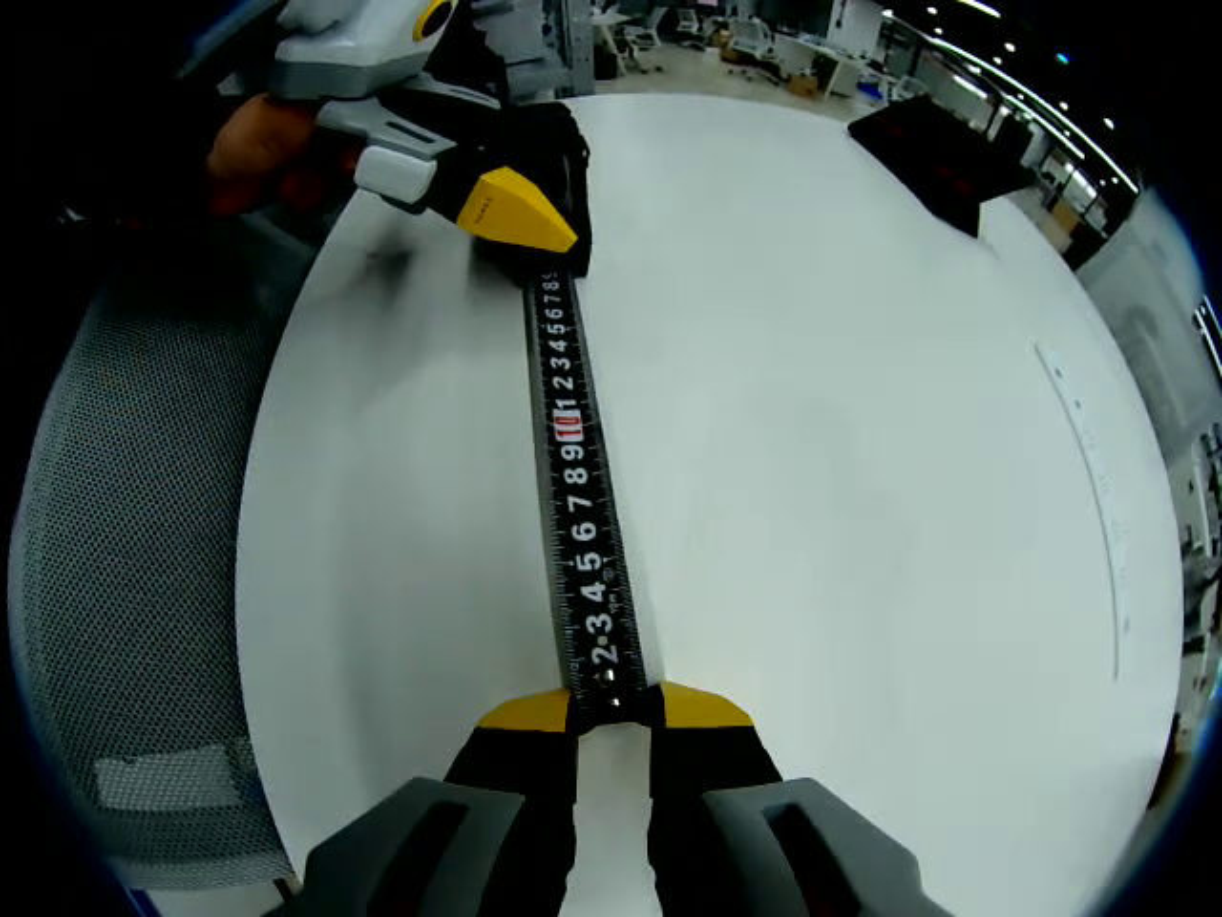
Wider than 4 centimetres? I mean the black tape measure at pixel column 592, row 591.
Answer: no
